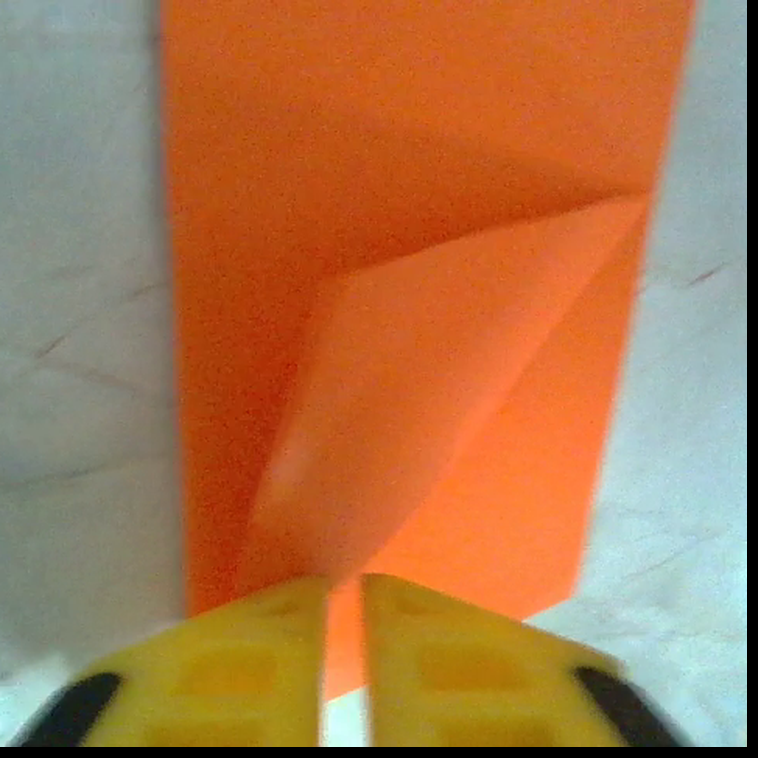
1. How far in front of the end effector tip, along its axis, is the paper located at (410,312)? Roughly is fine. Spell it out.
one inch
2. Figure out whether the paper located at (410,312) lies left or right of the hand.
right
